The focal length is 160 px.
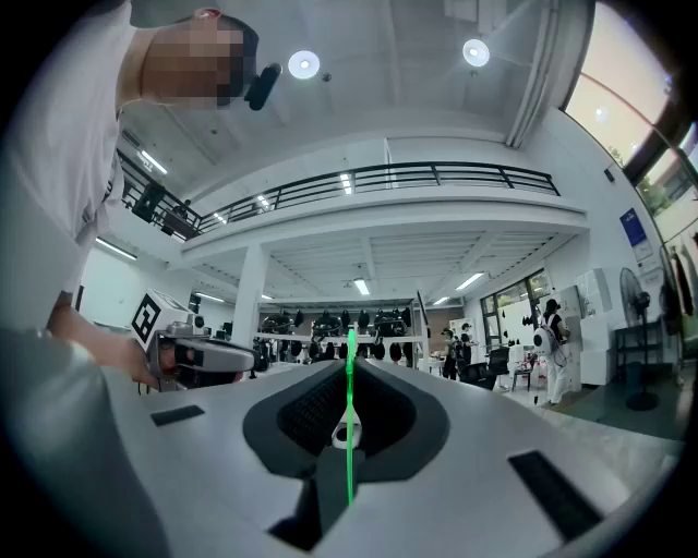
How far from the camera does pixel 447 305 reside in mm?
6144

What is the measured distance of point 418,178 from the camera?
2.26 metres

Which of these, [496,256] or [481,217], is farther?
[496,256]

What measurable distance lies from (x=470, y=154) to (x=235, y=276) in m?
6.46

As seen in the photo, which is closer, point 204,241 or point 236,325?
point 236,325

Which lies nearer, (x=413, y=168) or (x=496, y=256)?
(x=413, y=168)

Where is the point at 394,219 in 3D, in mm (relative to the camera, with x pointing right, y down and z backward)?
(524, -675, -1831)

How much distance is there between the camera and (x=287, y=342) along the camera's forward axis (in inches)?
93.81

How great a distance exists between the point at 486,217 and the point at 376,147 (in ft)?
10.57

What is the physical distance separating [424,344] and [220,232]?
338.9 cm

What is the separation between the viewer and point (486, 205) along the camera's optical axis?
5.368 feet

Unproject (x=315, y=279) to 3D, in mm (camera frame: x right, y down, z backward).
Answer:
(-858, 49, -4207)

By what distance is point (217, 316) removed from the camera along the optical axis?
6.29 metres

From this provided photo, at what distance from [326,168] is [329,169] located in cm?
9.8

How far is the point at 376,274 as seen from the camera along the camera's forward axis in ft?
12.69

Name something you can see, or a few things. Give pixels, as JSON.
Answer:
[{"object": "star stick", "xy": [350, 368]}]

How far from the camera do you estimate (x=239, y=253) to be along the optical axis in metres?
2.44

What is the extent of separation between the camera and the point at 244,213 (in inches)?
112.39
